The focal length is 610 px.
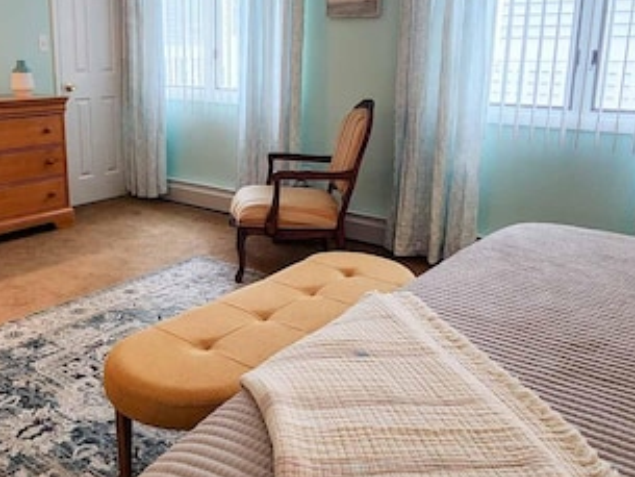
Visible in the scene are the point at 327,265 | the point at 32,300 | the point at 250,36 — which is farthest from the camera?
the point at 250,36

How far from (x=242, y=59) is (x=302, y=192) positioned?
123cm

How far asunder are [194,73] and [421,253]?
2.22 m

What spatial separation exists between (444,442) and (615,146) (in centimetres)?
277

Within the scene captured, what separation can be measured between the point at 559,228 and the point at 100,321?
1.92 metres

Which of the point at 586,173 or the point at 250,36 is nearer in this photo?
the point at 586,173

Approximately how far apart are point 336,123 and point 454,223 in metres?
1.02

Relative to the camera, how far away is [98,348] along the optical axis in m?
2.51

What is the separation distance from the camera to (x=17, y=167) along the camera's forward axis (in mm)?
3735

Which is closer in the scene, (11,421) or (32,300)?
(11,421)

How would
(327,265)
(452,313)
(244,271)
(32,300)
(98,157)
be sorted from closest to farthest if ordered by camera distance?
(452,313)
(327,265)
(32,300)
(244,271)
(98,157)

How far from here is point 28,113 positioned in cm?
372

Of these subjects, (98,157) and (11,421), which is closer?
(11,421)

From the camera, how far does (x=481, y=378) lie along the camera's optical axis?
3.66 feet

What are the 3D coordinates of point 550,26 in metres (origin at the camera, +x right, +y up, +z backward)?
(1.16, 1.09, -3.25)

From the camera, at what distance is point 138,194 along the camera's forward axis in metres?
5.04

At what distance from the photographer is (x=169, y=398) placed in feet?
4.89

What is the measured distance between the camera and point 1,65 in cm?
401

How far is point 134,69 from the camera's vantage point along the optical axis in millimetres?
4710

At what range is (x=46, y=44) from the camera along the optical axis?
4.26 metres

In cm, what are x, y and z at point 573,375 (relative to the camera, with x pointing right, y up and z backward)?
(43, -23, -118)

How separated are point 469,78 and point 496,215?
789 millimetres

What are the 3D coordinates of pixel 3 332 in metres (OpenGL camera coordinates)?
(-1.40, -0.42, -2.58)
